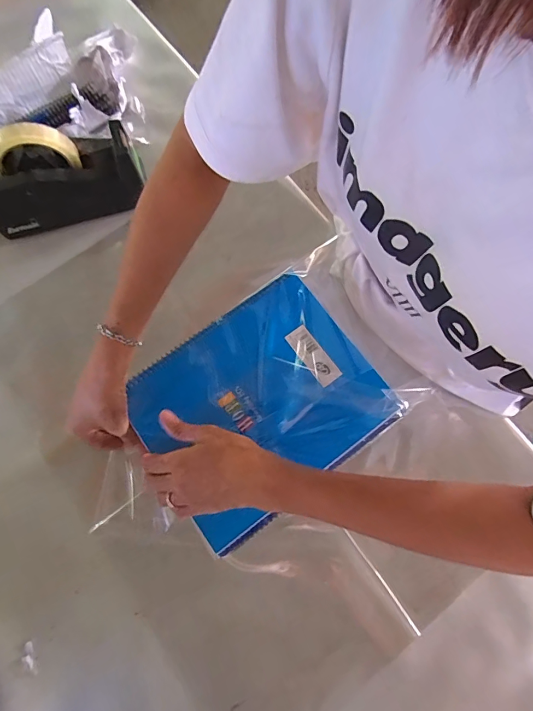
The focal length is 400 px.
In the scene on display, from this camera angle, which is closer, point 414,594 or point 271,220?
point 414,594

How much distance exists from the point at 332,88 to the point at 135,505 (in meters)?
0.443

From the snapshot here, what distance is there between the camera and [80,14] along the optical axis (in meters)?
0.623

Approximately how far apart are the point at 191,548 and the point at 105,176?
1.474 ft

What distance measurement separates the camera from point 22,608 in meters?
0.426

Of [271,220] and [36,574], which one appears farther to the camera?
[271,220]

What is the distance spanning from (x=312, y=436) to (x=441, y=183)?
27.4 cm

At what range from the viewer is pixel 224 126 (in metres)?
0.298

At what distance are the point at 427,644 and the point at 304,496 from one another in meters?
0.261

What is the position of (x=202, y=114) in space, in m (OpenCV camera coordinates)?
(-0.051, -0.192, 0.316)

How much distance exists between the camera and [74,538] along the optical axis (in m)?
0.450

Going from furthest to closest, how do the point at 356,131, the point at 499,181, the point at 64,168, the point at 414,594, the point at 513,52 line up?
the point at 64,168, the point at 414,594, the point at 356,131, the point at 499,181, the point at 513,52

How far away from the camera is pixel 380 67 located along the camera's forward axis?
0.231m

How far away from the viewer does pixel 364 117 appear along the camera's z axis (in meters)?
0.260

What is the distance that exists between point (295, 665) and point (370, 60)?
1.751 ft

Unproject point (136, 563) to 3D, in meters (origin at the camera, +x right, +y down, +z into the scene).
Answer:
(-0.144, 0.229, 0.445)

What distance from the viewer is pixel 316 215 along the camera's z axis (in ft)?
1.788

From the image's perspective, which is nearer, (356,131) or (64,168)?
(356,131)

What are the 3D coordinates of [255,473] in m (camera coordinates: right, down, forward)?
(-0.010, 0.100, 0.346)

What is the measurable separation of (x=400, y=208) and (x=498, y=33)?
0.416 feet

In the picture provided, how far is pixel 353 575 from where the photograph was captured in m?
0.451

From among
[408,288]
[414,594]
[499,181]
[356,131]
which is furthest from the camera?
[414,594]

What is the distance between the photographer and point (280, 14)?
0.757ft
